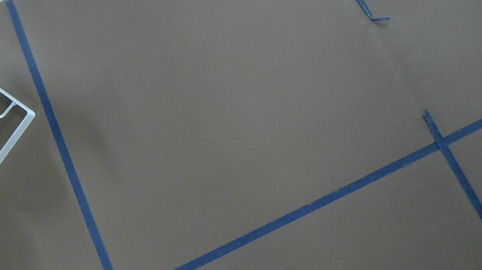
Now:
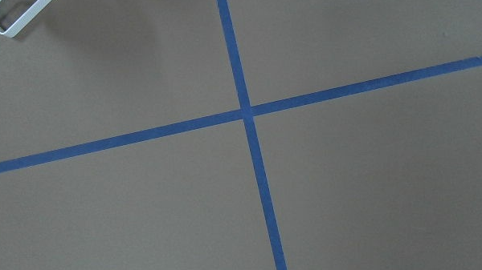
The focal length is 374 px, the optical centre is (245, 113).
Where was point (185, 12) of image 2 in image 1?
[56, 223]
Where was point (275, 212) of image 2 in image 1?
out of view
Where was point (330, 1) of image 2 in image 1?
[174, 185]
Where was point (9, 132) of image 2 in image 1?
out of view
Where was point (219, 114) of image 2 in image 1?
out of view
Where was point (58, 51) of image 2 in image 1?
out of view
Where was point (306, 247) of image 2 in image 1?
out of view
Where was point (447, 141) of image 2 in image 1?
out of view
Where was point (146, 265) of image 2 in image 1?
out of view
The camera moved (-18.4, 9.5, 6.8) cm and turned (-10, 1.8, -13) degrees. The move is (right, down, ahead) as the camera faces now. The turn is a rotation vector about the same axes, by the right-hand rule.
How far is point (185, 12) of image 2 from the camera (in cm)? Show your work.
Match in image 1: (56, 223)
Lens distortion: small
Without the rotation = (56, 223) rotated by (10, -1.8, 13) degrees = (34, 111)
Disparity in x = 34 - 185 = -151 px
Pixels from centre = 34 - 245 = -211 px
Depth = (focal length · move right - pixels from centre · move ahead) / disparity = (374 · (-18.4) - (-211) · 6.8) / (-151) = (-6881.6 - (-1434.8)) / (-151) = -5446.8 / (-151) = 36.1 cm
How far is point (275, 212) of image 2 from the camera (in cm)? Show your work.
Match in image 1: out of view, so can't triangulate
Estimated depth ≈ 35.8 cm
